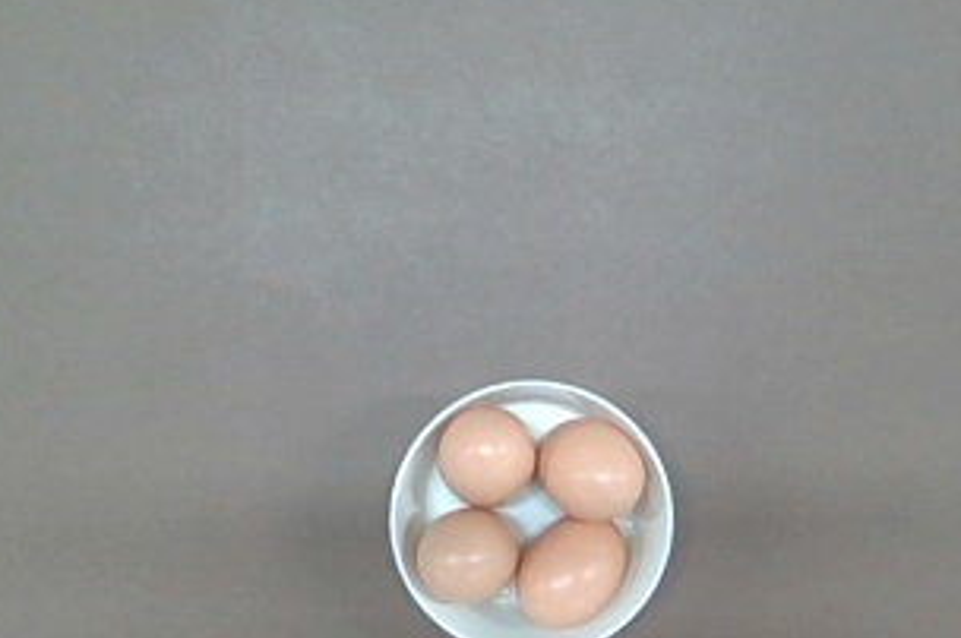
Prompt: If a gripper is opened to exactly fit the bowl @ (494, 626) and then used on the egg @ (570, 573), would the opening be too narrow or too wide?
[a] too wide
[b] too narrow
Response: [a]

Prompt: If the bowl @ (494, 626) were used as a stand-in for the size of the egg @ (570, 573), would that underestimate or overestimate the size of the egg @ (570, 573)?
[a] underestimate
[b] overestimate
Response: [b]

